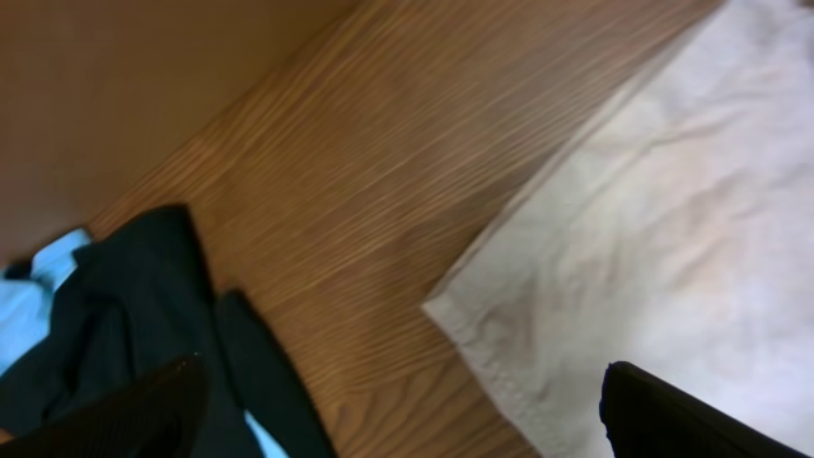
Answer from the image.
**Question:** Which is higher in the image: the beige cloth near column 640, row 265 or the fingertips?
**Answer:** The beige cloth near column 640, row 265 is higher in the image.

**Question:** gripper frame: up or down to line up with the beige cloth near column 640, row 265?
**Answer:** Move down.

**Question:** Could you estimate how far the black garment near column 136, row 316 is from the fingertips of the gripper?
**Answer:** Looks like 14.2 inches.

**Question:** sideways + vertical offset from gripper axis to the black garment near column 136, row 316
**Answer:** Move 9.5 inches left and 6.1 inches down.

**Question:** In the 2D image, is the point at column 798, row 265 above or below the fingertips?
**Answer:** In the 2D image, the point at column 798, row 265 is above the fingertips.

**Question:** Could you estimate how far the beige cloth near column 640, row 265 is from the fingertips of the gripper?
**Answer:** Looks like 7.9 inches.

